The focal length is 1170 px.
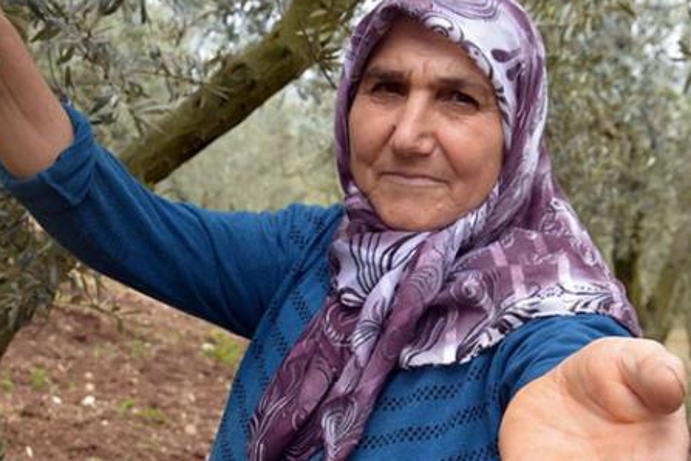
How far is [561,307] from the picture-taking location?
1811 mm

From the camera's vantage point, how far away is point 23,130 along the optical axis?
1.91 meters

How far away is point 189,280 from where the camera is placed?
219cm

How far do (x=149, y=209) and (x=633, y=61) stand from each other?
8.20m

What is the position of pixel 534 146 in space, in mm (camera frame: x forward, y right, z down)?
(2091, 337, -150)

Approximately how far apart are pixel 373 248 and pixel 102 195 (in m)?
0.47

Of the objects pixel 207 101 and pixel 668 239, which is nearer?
pixel 207 101

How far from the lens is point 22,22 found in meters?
2.51

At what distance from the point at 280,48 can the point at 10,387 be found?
12.1ft

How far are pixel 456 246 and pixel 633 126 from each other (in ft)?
26.9

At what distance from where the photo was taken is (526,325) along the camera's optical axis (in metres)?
1.82

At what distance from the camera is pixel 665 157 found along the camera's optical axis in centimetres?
1108

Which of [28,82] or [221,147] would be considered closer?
[28,82]

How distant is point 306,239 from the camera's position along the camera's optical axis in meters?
2.31

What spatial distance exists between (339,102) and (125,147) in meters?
1.31

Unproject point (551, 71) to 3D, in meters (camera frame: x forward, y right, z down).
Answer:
(4.94, 0.87, -0.67)

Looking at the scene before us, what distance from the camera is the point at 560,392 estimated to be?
4.82 feet

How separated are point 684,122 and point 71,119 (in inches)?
423

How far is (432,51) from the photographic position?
6.73 ft

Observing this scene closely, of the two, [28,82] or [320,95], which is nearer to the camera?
[28,82]

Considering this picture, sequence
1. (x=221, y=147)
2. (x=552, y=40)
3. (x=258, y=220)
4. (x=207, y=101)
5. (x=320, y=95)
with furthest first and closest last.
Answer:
(x=221, y=147)
(x=320, y=95)
(x=552, y=40)
(x=207, y=101)
(x=258, y=220)

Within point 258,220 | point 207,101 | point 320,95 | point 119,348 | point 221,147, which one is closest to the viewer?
point 258,220

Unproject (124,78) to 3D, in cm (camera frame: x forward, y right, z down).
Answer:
(302, -56, -38)
